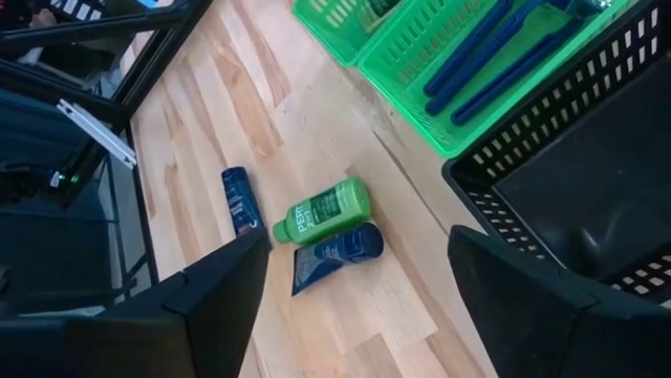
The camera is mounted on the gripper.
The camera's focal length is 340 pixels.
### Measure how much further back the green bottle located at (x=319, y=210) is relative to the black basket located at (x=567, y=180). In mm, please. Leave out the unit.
84

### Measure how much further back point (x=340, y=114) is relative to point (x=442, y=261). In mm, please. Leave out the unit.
87

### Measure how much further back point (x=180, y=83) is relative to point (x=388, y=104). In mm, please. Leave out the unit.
242

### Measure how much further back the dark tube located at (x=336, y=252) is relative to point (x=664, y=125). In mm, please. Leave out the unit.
78

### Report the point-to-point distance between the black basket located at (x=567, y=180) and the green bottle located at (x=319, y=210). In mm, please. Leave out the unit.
183

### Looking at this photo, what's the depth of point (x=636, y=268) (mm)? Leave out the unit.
183

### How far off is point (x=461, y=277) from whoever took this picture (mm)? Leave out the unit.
99

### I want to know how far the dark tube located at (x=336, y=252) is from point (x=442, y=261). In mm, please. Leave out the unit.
81

